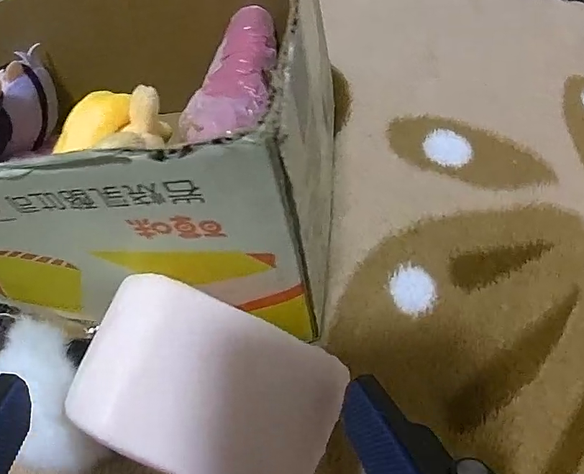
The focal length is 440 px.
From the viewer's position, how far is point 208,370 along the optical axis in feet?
0.379

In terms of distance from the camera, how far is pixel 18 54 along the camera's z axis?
0.658 feet

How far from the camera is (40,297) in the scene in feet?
0.549

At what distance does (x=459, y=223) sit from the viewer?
0.639ft

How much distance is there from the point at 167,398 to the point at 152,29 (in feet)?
0.618

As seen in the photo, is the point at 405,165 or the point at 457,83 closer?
the point at 405,165

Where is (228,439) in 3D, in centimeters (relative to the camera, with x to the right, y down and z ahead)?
(-1.5, 5.5, 11.2)

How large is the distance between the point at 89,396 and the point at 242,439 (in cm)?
4.4

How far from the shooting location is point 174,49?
22.1 centimetres

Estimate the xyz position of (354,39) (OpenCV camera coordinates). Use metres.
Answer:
(0.052, -0.144, 0.304)

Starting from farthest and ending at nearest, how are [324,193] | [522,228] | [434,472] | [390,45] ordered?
[390,45]
[522,228]
[324,193]
[434,472]

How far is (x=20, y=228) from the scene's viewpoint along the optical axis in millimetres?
114

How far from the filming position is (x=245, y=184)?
93 mm

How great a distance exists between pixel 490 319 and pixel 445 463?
10.2 cm

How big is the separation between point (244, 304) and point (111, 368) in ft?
0.162

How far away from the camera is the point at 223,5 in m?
0.197

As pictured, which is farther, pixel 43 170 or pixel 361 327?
pixel 361 327
